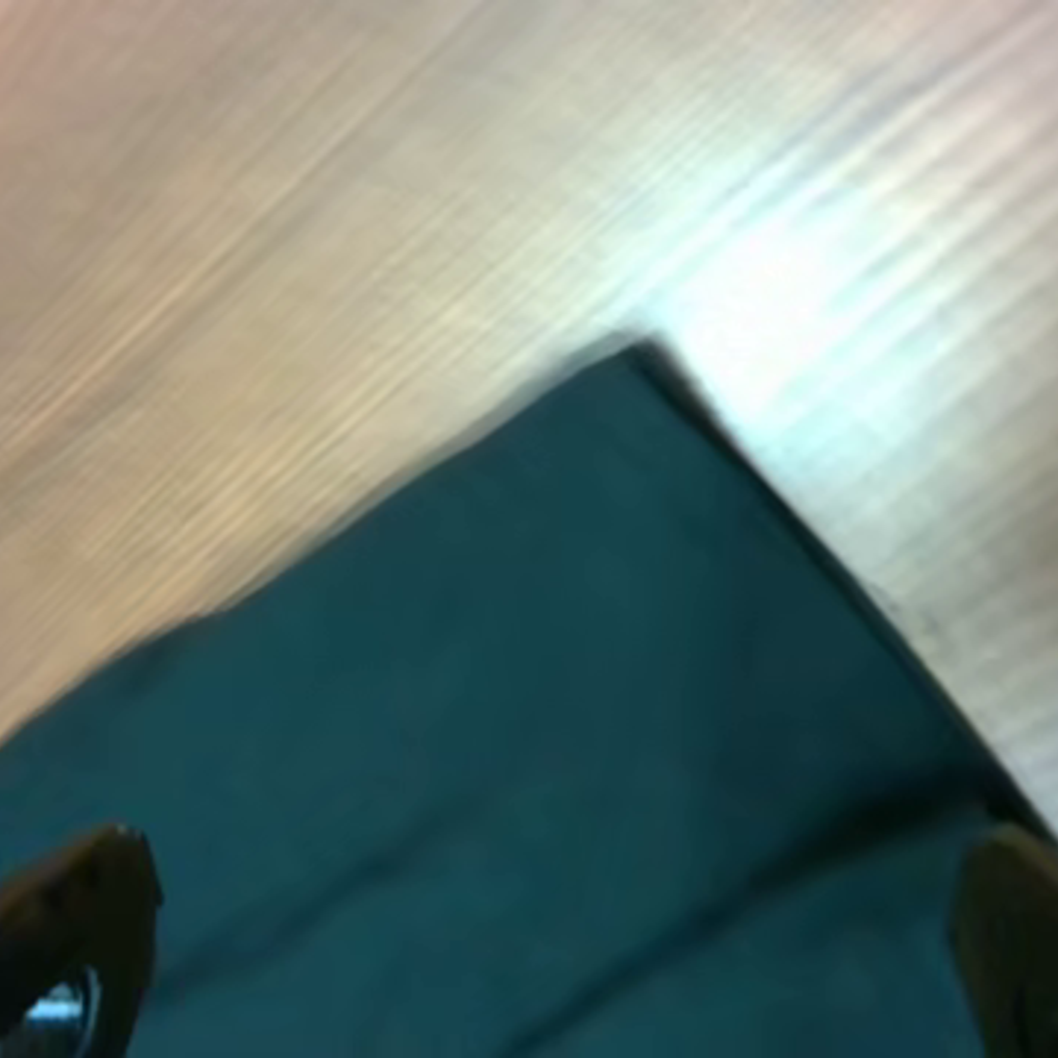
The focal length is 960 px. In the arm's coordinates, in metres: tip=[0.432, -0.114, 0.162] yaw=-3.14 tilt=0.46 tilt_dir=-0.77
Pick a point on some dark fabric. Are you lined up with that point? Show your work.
Dark fabric: at (556, 783)
Where the gripper would land: (765, 593)
Error right in the picture ≈ -0.057 m
Error up in the picture ≈ -0.060 m
Picture right, in the arm's axes = (cos(yaw), sin(yaw)) = (cos(-3.14), sin(-3.14)) = (-1.000, -0.002)
Picture up, in the arm's axes = (-sin(yaw), cos(yaw)) = (0.002, -1.000)
Move = error right * picture right + error up * picture up = -0.057 * (-1.000, -0.002) + (-0.060) * (0.002, -1.000) = (0.057, 0.060) m
New position = tip + move = (0.432, -0.114) + (0.057, 0.060) = (0.489, -0.054) m
Length of the move = sqrt(0.057^2 + 0.060^2) = 0.083 m
Lined up (within 0.02 m)? 0.083 >= 0.02, so no
